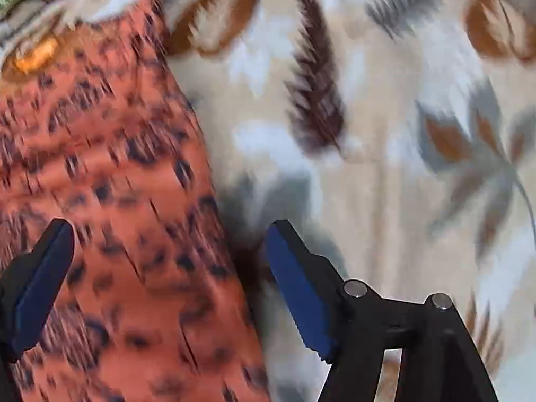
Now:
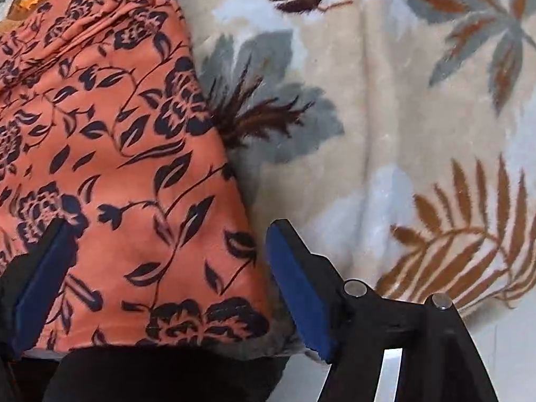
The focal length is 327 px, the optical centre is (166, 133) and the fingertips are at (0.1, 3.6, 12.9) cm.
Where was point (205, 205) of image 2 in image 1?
[229, 345]
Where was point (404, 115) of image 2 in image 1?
[404, 264]
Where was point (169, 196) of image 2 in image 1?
[194, 333]
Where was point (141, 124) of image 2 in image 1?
[163, 257]
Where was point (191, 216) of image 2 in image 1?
[216, 353]
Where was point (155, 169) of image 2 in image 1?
[179, 307]
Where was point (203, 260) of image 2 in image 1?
[222, 382]
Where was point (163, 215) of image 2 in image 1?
[188, 346]
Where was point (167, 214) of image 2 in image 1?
[192, 346]
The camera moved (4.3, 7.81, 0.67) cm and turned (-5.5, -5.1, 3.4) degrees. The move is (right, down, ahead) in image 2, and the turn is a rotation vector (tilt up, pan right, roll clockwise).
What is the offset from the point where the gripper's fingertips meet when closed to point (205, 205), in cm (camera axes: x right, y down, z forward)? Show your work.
In image 1: (229, 345)
Lens distortion: too large to triangulate
Depth by eye ~ 17.9 cm
Right of the camera = (x - centre x) * depth / focal length = (205 - 166) * 17.9 / 327 = 2.1 cm
Down from the camera = (y - centre y) * depth / focal length = (205 - 133) * 17.9 / 327 = 3.9 cm
From the fingertips = (right, down, depth) - fingertips = (2.1, 3.9, 17.9) - (0.1, 3.6, 12.9) = (2.0, 0.3, 5.0) cm
If I closed now, would that point be between the fingertips? no
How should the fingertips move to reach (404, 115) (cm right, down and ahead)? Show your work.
In image 1: (404, 264)
Lens distortion: too large to triangulate
Depth by eye ~ 15.0 cm
Right of the camera ~ 13.7 cm
Down from the camera ~ -1.1 cm
From the fingertips = (right, down, depth) - fingertips = (13.7, -1.1, 15.0) - (0.1, 3.6, 12.9) = (13.6, -4.7, 2.1) cm
If I closed now, would that point be between the fingertips? no
